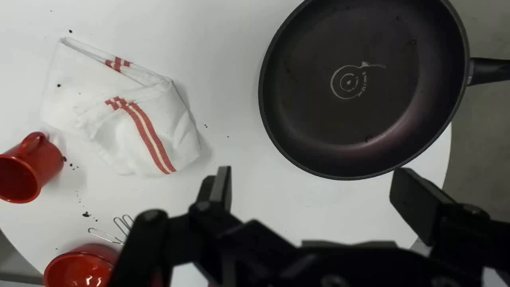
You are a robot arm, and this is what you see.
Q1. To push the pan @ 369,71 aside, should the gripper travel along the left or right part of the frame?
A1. Right

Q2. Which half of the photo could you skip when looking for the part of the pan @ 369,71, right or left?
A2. Left

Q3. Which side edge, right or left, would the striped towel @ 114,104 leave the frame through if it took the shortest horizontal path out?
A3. Left

